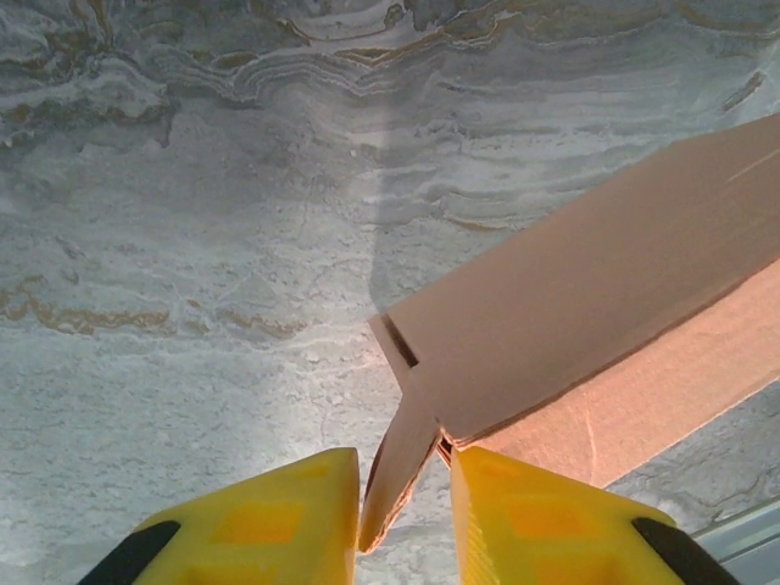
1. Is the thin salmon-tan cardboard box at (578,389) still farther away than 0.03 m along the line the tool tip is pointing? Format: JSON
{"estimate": false}
